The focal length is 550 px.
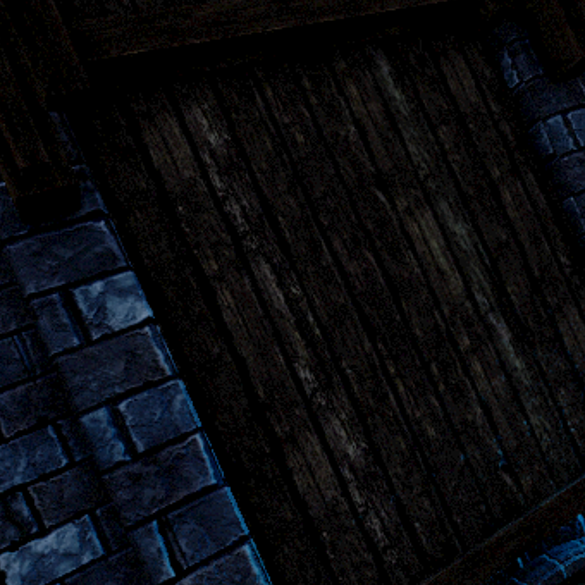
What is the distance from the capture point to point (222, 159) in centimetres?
277

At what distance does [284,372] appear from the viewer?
2.54 m

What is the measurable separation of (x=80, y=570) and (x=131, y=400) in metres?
0.67

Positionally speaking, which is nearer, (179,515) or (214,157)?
(179,515)

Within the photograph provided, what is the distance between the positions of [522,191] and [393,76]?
100 centimetres

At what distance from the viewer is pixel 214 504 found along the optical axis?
213 centimetres

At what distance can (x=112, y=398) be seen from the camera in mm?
2133

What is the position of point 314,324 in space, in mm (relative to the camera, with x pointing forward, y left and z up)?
(2670, -101, -171)

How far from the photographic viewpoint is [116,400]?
213 cm

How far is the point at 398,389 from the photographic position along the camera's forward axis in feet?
8.91

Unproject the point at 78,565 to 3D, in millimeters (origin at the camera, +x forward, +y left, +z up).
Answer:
(1961, 818, -1042)

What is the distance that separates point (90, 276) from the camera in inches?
88.7

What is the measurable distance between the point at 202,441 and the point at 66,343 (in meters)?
0.66

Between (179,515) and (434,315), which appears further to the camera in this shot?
(434,315)

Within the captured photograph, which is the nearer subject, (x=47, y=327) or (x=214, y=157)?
(x=47, y=327)

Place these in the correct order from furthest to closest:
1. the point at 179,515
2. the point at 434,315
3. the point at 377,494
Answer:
the point at 434,315, the point at 377,494, the point at 179,515

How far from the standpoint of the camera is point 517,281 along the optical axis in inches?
125

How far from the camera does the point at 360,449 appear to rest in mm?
2552

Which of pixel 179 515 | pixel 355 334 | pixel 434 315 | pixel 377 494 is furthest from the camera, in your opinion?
pixel 434 315

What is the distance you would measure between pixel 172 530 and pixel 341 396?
1.00 m

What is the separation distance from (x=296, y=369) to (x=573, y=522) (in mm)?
1789

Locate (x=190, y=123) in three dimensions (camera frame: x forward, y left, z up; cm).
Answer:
(277, 49, 78)

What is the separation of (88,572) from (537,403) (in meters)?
2.40
